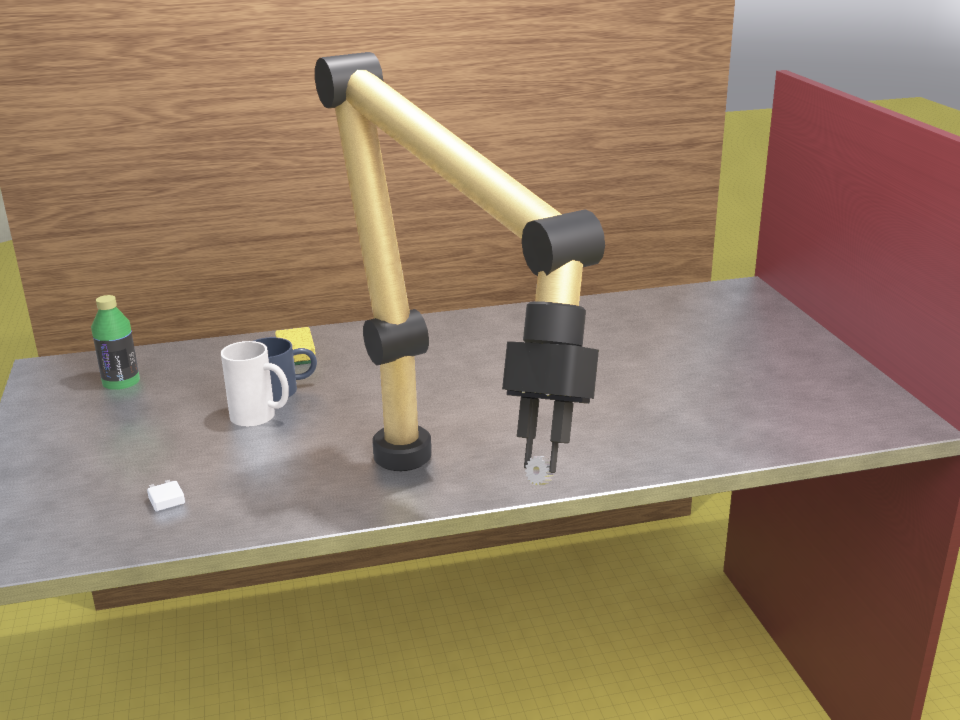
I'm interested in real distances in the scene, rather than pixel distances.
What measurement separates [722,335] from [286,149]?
0.902 m

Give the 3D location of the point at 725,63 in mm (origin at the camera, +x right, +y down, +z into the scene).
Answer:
(509, -614, 2184)

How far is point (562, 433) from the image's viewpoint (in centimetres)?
115.1

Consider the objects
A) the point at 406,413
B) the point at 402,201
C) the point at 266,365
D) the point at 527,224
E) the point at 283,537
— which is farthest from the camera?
the point at 402,201

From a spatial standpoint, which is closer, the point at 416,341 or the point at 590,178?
the point at 416,341

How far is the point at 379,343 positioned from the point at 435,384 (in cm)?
33.6

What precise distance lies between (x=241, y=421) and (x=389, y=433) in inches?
10.62

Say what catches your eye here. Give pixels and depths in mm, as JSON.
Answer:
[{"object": "bottle", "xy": [114, 346], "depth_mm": 1706}, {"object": "charger", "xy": [165, 495], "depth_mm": 1422}]

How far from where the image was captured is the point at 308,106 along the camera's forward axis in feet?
6.629

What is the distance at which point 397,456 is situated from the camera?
1484mm

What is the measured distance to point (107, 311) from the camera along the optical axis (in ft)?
5.564

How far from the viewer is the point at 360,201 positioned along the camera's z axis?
1390mm

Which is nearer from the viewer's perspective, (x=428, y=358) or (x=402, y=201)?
(x=428, y=358)

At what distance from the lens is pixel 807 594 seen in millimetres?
2093

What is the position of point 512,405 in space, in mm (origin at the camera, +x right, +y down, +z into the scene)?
(51, 72, 1668)

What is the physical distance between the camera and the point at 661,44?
213.4 centimetres

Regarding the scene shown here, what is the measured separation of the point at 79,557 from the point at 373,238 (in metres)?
0.553

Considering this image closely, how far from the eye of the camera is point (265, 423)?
1.630 meters
